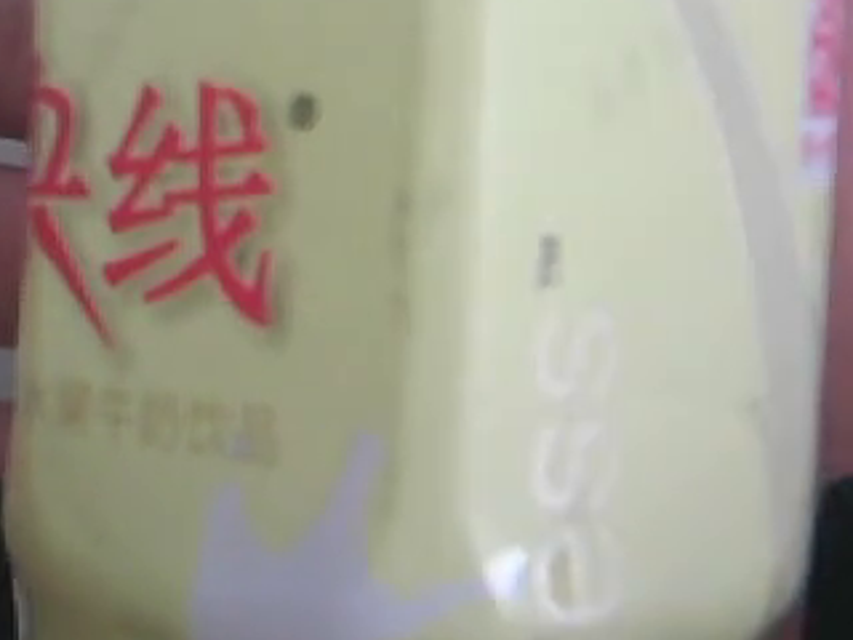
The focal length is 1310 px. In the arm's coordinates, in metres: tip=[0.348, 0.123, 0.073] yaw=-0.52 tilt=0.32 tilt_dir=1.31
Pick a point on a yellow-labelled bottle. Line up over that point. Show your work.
Yellow-labelled bottle: pixel (411, 153)
Where the gripper would land: (422, 576)
Offset right in the image ≈ 0.000 m
Offset up in the image ≈ 0.038 m
Image right, in the arm's axes = (cos(yaw), sin(yaw)) = (cos(-0.52), sin(-0.52)) = (0.868, -0.497)
Image up, in the arm's axes = (-sin(yaw), cos(yaw)) = (0.497, 0.868)
Move = offset right × image right + offset up × image up = 0.000 × (0.868, -0.497) + 0.038 × (0.497, 0.868) = (0.019, 0.033) m
Target = tip + move = (0.348, 0.123) + (0.019, 0.033) = (0.367, 0.156) m
Length of the move = √(0.019² + 0.033²) = 0.038 m
Lined up already (within 0.02 m)? 0.038 ≥ 0.02, so no
